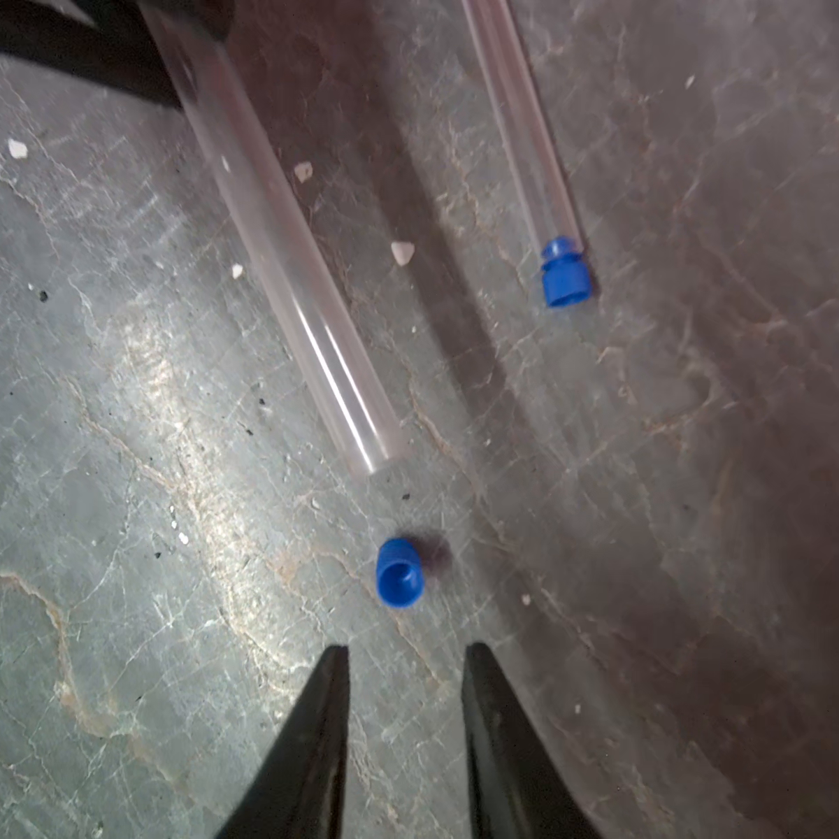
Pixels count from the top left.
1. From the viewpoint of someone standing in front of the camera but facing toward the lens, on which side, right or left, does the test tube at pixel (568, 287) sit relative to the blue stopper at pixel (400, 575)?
left
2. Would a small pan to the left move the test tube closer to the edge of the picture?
yes
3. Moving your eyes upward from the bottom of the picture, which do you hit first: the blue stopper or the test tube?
the blue stopper
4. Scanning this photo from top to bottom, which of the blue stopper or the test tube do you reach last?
the blue stopper
